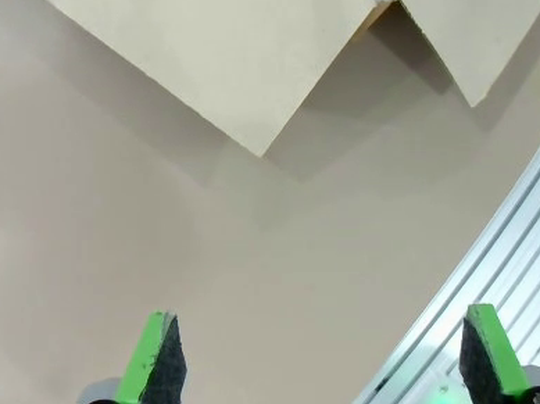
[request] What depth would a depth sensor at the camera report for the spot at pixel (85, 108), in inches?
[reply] about 15.1 in
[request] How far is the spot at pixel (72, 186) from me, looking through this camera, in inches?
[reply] about 15.3 in
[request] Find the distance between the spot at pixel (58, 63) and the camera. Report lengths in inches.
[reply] about 15.0 in
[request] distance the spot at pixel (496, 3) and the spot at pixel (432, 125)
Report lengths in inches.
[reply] about 4.5 in
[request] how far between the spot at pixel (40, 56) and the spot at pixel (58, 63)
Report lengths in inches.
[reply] about 0.7 in
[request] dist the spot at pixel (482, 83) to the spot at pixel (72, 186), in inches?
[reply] about 12.9 in
